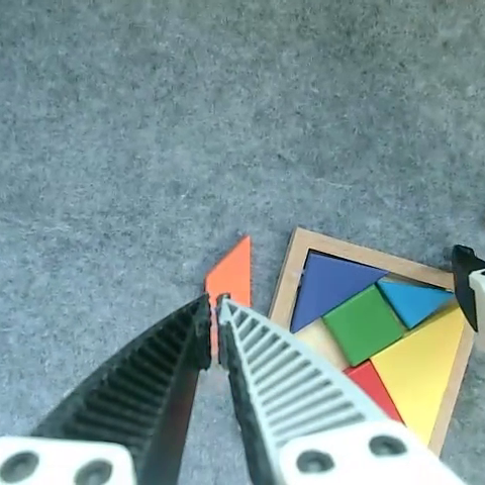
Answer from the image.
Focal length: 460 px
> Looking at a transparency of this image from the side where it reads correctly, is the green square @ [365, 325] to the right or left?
right
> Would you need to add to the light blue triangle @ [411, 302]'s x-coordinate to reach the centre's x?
no
